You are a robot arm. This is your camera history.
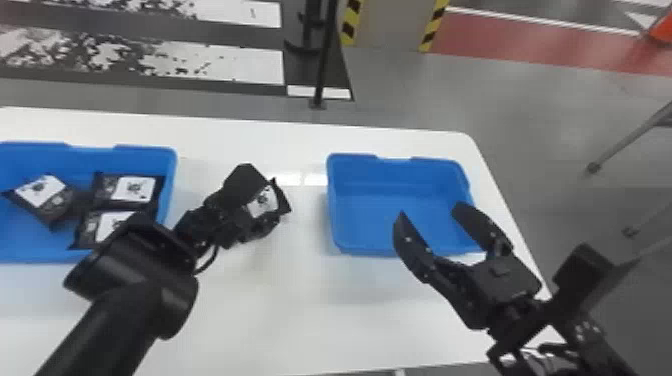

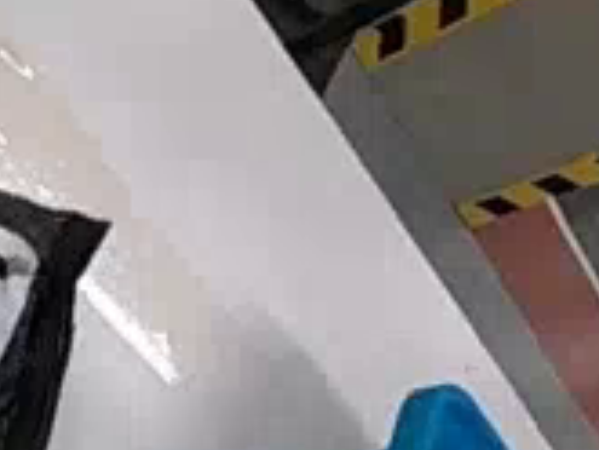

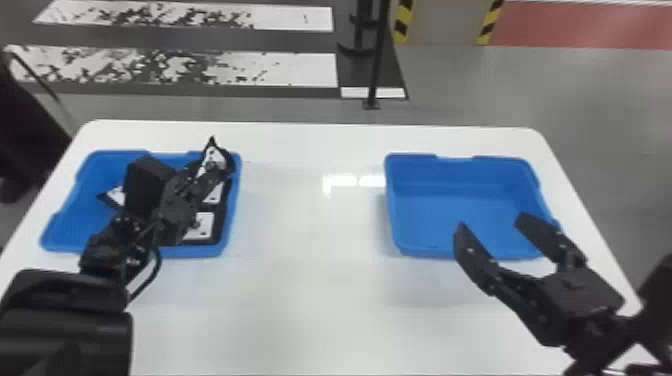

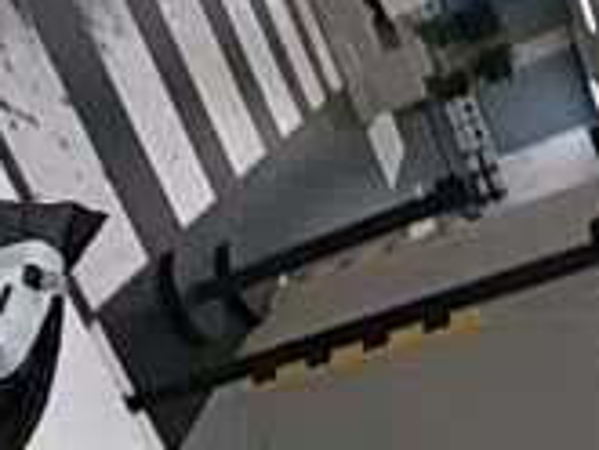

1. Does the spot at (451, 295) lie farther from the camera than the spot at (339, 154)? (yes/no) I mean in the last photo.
No.
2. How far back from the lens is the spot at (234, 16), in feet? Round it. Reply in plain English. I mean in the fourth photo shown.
Depth: 13 feet.
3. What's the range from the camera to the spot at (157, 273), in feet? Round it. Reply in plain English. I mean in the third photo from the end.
Roughly 1 foot.
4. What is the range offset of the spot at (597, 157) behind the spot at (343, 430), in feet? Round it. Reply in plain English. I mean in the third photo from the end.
Depth difference is 7 feet.
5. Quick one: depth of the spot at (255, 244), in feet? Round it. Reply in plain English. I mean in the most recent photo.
Approximately 11 feet.
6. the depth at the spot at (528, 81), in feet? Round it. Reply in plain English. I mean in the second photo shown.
Around 8 feet.
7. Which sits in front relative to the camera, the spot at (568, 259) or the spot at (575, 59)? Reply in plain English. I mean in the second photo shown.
Going with the spot at (575, 59).
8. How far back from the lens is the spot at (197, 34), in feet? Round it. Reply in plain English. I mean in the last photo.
11 feet, roughly.
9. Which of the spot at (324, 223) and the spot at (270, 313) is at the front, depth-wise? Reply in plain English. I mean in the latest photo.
The spot at (270, 313) is the nearer one.
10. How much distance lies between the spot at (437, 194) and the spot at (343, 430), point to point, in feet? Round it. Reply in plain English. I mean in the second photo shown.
Close to 7 feet.
